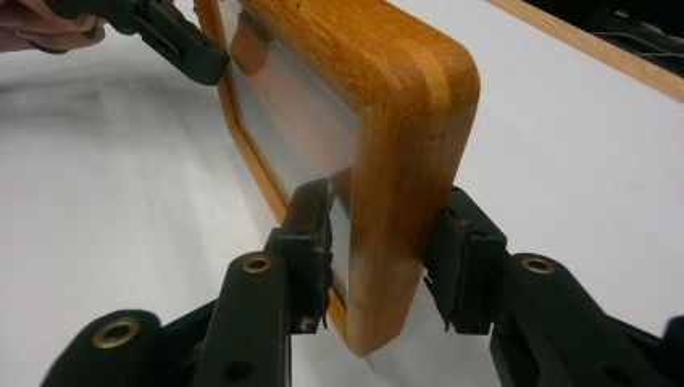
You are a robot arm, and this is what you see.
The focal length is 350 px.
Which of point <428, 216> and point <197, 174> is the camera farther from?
Point <197, 174>.

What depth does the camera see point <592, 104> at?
285 millimetres.

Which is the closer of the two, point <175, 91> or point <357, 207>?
Point <357, 207>.

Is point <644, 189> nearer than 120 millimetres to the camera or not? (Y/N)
N.

